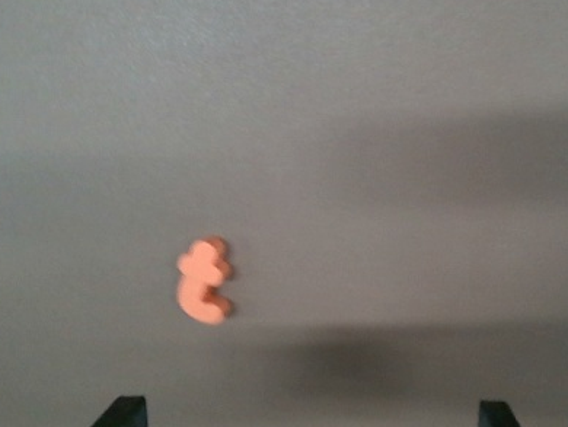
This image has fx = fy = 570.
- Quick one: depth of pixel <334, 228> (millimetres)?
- 200 millimetres.
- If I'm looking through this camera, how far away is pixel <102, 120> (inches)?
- 8.4 inches.
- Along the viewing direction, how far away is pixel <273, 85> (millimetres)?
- 194 millimetres.
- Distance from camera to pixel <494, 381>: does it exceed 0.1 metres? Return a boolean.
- True
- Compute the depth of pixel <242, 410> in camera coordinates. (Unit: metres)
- 0.227 metres.
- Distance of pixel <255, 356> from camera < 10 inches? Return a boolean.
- True
